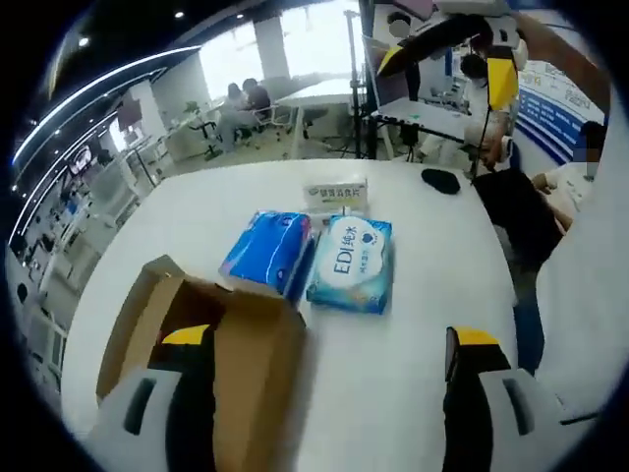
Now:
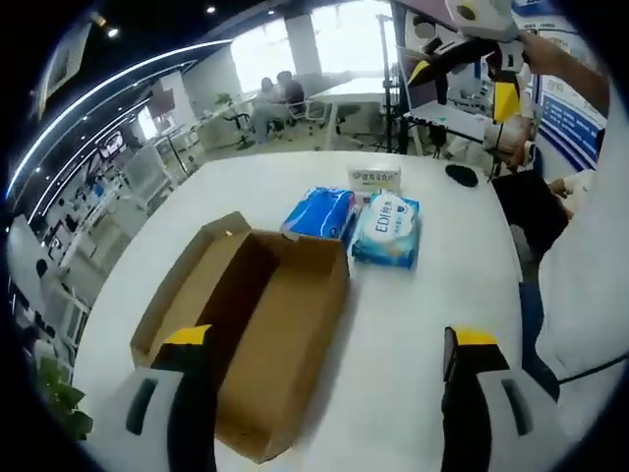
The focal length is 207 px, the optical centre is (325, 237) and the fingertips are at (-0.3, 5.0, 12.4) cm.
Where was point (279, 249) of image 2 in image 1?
[221, 297]
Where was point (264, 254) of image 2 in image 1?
[207, 302]
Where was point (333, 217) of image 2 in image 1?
[281, 254]
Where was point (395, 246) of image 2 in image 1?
[361, 291]
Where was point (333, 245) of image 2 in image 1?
[276, 301]
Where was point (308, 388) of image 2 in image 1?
[268, 449]
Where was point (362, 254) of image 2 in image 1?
[318, 300]
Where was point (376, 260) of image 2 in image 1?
[338, 305]
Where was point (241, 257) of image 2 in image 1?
[180, 305]
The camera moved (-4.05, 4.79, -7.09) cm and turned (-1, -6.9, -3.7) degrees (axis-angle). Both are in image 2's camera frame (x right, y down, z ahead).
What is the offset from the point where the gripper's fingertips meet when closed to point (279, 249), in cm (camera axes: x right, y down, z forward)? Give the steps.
Match in image 1: (221, 297)
Lens distortion: too large to triangulate
Estimated depth: about 32.6 cm
Right of the camera = (x - centre x) * depth / focal length = (279 - 325) * 32.6 / 207 = -7.2 cm
Down from the camera = (y - centre y) * depth / focal length = (249 - 237) * 32.6 / 207 = 1.9 cm
Offset = (right, down, depth) - fingertips = (-7.2, 1.9, 32.6) - (-0.3, 5.0, 12.4) = (-6.9, -3.1, 20.2) cm
Would the fingertips close on that exact spot? no
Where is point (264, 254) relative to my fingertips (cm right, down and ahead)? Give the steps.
Match in image 1: (207, 302)
Lens distortion: too large to triangulate
Estimated depth: about 34.8 cm
Right of the camera: about -10.5 cm
Down from the camera: about 2.8 cm
Offset = (right, down, depth) - fingertips = (-10.5, 2.8, 34.8) - (-0.3, 5.0, 12.4) = (-10.2, -2.2, 22.4) cm
Would the fingertips close on that exact spot? no
